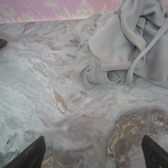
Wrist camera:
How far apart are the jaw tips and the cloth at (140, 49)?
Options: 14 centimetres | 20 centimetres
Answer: 14 centimetres
